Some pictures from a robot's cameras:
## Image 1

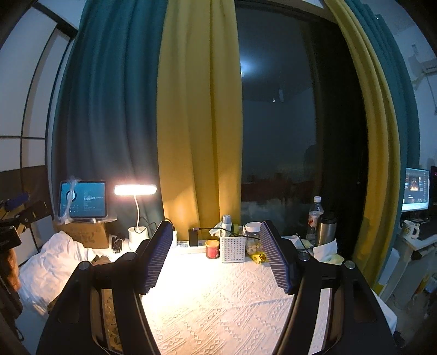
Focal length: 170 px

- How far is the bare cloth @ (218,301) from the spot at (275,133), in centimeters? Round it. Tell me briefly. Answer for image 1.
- Somewhere around 83 cm.
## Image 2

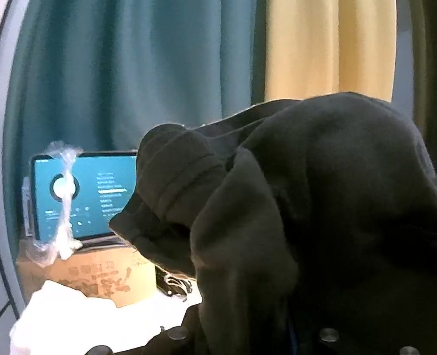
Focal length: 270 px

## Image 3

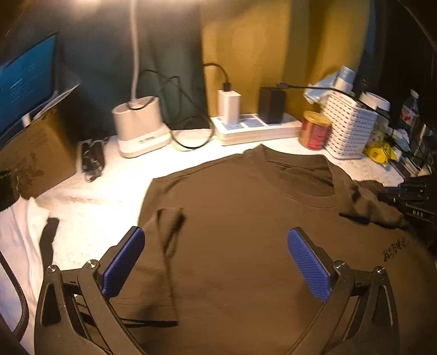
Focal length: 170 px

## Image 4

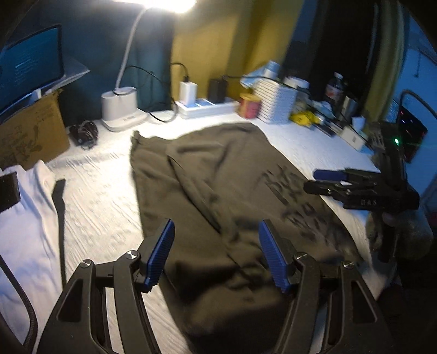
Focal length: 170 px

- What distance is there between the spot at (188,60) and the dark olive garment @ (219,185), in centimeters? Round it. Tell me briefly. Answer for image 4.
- It's about 33 cm.
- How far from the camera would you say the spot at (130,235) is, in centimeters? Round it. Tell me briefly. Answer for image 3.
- Looks like 9 cm.
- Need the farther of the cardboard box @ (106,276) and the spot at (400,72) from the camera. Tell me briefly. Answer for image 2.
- That would be the spot at (400,72).
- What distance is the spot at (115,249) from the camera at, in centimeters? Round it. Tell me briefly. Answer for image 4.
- Roughly 15 cm.
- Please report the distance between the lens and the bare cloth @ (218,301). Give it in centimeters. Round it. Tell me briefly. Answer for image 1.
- Roughly 39 cm from the viewpoint.
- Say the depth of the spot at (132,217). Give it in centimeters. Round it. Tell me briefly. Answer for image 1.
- Estimated at 68 cm.
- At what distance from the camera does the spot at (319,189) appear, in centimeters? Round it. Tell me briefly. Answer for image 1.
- It's 95 cm away.
